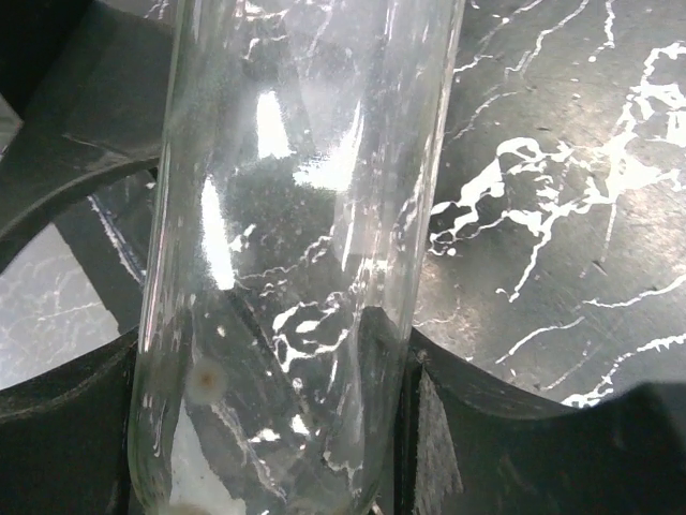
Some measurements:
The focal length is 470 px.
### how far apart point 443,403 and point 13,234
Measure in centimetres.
Roughly 13.6 centimetres.

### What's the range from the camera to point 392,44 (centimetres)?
8.7 centimetres or so.

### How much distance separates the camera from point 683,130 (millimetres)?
About 237 millimetres.

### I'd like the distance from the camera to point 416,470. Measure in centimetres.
Depth: 8.3 centimetres.

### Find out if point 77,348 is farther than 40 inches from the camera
Nope.

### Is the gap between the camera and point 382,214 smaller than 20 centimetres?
Yep.

